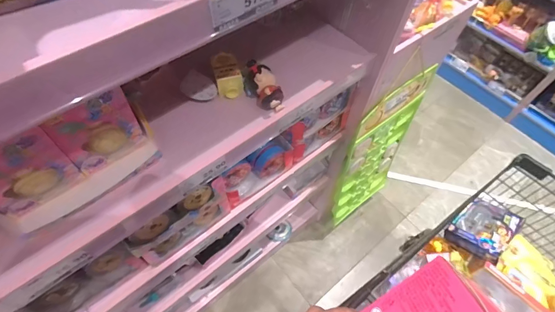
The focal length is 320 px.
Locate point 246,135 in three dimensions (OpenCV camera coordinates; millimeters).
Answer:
(-55, -36, 580)

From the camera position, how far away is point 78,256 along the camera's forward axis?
0.470 m

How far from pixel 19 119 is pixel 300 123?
539 millimetres

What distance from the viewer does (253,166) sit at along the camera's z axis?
0.818 metres

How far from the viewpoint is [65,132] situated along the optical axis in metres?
0.438

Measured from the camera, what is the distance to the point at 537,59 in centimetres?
157.9

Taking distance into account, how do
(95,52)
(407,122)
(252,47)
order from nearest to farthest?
(95,52) < (252,47) < (407,122)

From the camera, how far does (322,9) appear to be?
2.421 feet

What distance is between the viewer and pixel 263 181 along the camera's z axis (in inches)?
32.39

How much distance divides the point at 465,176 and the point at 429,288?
1.648 meters

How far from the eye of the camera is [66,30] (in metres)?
0.291

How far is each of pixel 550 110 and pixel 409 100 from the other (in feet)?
4.238

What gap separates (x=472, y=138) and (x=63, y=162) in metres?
1.942

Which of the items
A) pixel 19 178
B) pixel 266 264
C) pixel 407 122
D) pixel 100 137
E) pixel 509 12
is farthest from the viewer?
pixel 509 12

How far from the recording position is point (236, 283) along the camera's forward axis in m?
1.352

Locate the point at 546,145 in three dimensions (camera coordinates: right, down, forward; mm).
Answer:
(1458, -55, 1751)

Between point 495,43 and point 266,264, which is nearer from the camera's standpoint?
point 266,264

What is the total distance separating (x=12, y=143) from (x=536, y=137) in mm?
2242

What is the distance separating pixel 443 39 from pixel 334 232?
0.922 meters

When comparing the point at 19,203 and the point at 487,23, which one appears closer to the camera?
the point at 19,203

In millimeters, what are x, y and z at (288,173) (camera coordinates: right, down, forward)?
(29, 47, 854)

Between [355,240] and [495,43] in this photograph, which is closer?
[355,240]

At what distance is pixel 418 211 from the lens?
1.532 metres
